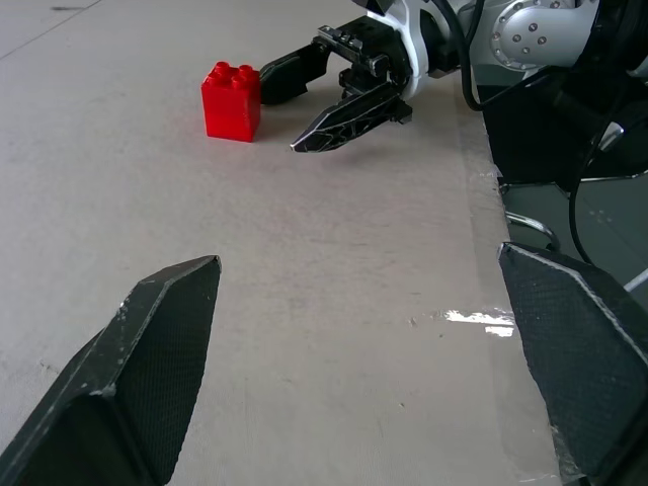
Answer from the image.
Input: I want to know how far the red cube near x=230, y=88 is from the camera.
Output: 26.1 centimeters
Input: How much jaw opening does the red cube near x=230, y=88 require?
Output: 3.9 centimeters
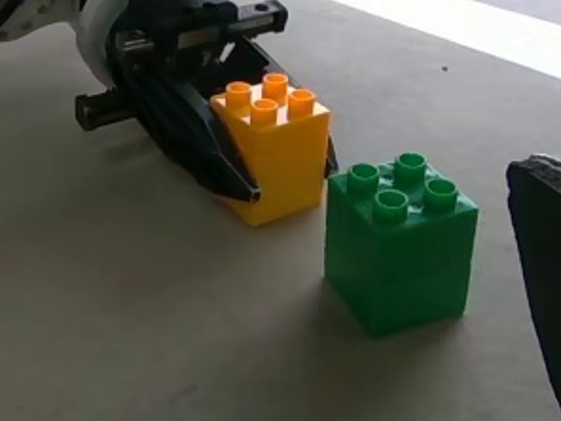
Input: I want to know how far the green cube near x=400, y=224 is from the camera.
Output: 20.3 centimeters
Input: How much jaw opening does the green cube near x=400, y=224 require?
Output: 4.2 centimeters
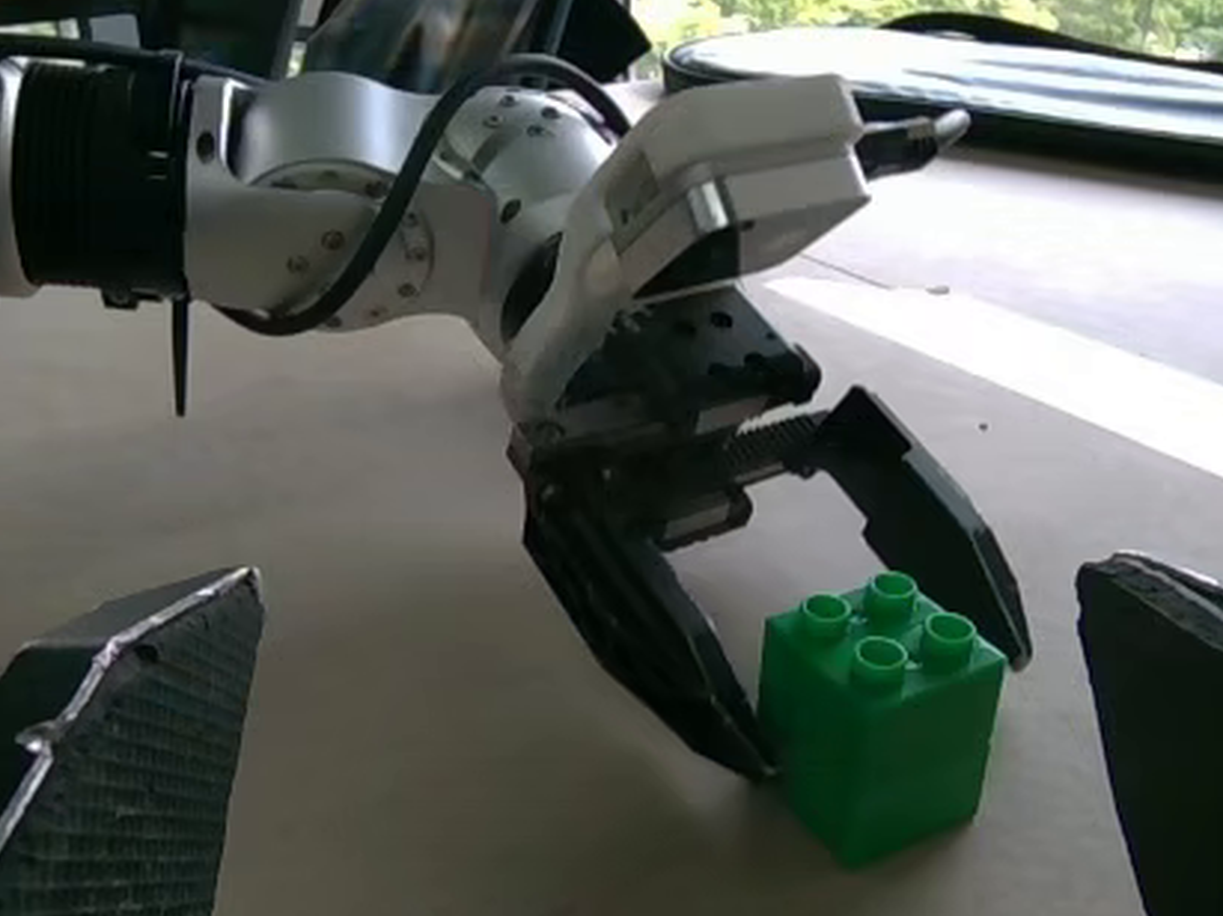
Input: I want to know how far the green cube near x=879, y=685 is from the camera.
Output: 20.5 centimeters
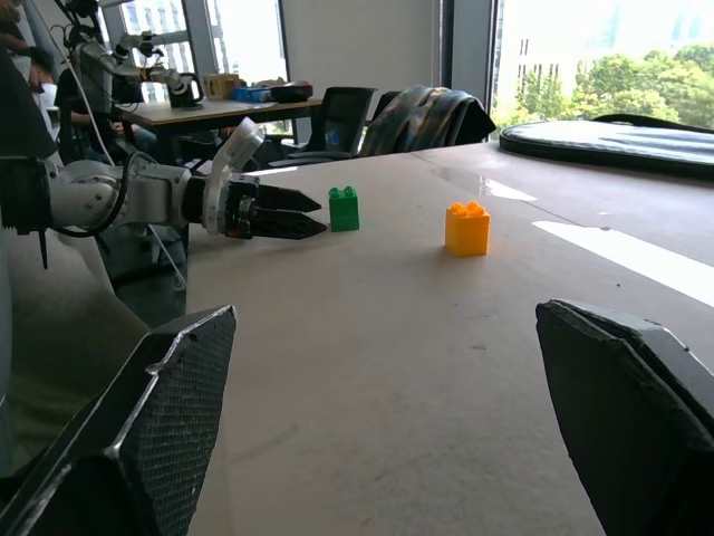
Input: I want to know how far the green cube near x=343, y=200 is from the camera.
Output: 45.4 centimeters
